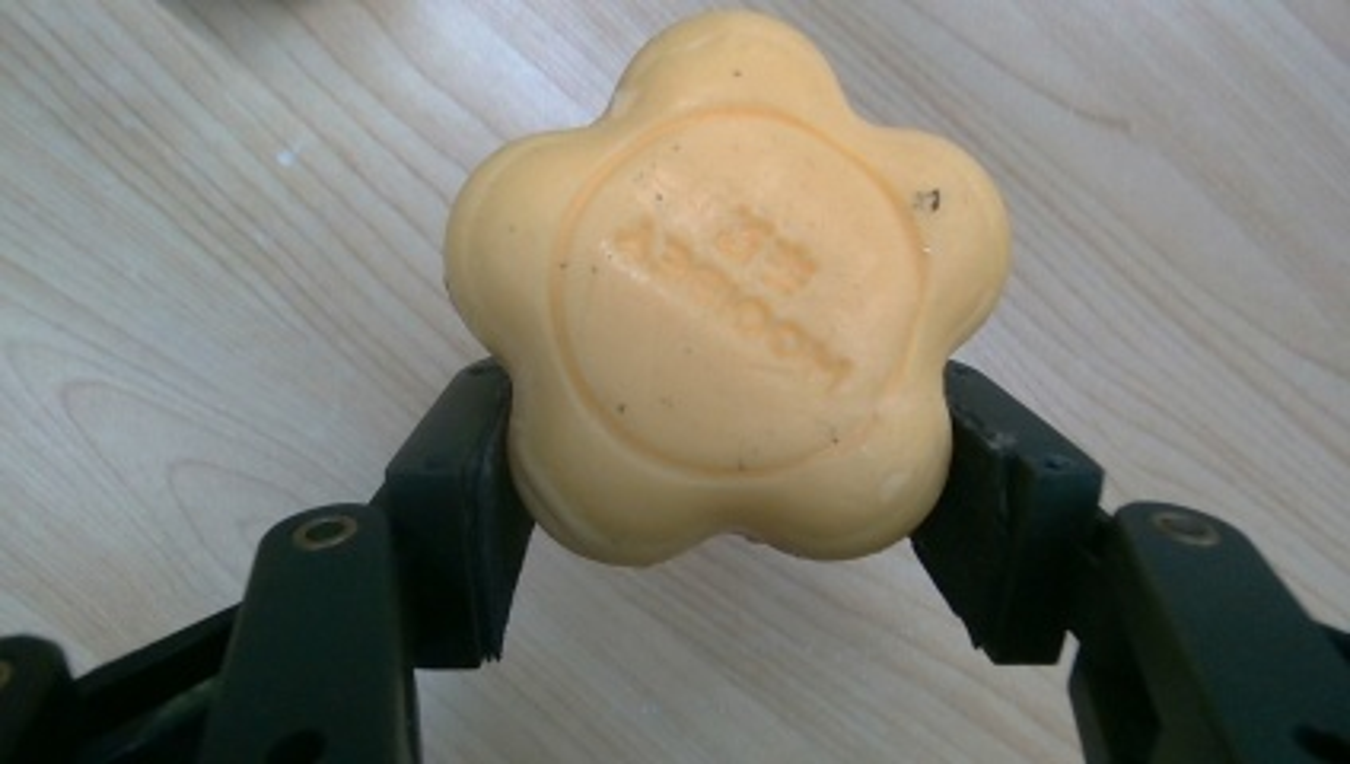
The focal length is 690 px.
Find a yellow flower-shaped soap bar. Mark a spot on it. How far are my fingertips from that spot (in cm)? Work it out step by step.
Where the fingertips would meet: pixel (728, 421), depth ≈ 11.2 cm
Yellow flower-shaped soap bar: pixel (727, 253), depth ≈ 6.4 cm
Ahead = object depth − fingertip depth = 6.4 − 11.2 = -4.8 cm
Right of the fingertips ≈ -0.4 cm
Down from the fingertips ≈ -1.8 cm
Distance = √(ahead² + right² + down²) = √((-4.8)² + (-0.4)² + (-1.8)²) = 5.1 cm
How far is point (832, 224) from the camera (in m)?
0.07
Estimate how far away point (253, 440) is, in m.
0.17
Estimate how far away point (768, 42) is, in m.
0.07
